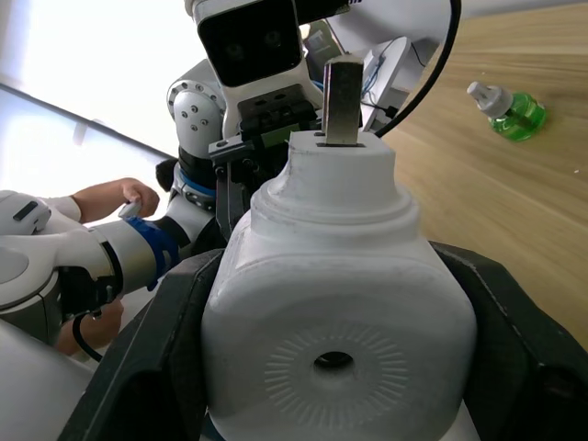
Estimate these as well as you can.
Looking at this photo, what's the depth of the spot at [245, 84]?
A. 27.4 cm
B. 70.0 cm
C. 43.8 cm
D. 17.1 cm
D. 17.1 cm
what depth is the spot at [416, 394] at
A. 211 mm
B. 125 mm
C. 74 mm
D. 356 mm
C. 74 mm
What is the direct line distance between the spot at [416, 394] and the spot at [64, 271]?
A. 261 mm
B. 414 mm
A. 261 mm
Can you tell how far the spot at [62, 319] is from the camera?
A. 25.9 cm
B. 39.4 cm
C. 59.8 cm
A. 25.9 cm
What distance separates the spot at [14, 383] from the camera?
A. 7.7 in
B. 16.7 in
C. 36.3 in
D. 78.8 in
A. 7.7 in
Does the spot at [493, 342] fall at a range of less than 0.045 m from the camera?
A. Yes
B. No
B. No
